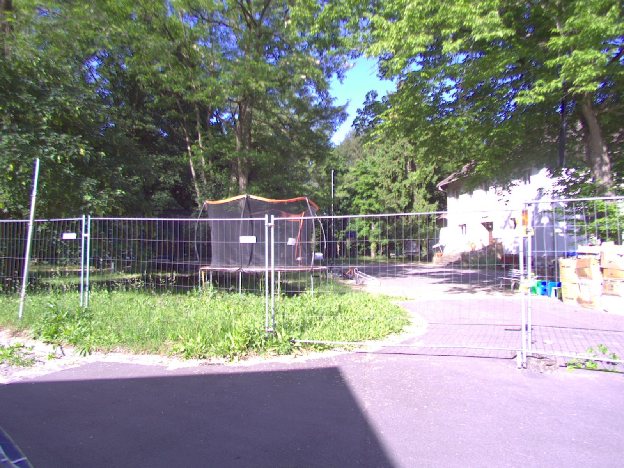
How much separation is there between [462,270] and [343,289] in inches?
612

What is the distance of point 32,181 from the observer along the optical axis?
7650 millimetres

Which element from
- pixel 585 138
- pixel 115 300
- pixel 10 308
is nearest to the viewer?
pixel 10 308

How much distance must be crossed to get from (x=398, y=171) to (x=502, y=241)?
11606mm

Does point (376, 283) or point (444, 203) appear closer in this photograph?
point (376, 283)

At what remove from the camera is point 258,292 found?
33.5 ft

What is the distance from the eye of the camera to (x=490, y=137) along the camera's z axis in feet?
39.6

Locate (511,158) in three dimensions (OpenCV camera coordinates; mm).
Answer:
(7003, -2565, 13997)

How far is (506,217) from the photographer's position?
29701 mm

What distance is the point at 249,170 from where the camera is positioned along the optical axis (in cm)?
1965

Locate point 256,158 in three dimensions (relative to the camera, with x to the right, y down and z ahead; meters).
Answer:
(-2.56, -3.38, 17.75)

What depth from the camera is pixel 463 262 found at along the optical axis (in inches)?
1154

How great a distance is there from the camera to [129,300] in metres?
9.40

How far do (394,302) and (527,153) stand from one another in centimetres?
700

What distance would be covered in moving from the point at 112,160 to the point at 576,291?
12.6m

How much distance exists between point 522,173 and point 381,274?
1217cm

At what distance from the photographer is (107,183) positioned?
9.09m

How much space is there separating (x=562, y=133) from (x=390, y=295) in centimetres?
812

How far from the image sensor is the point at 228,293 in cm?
1106

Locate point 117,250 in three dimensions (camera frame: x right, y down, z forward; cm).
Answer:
(-506, 41, 992)

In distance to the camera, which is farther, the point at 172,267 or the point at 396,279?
the point at 396,279

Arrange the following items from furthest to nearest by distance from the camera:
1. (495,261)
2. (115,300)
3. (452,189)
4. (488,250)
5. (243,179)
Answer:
(452,189)
(488,250)
(495,261)
(243,179)
(115,300)

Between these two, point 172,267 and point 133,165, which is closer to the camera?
point 133,165
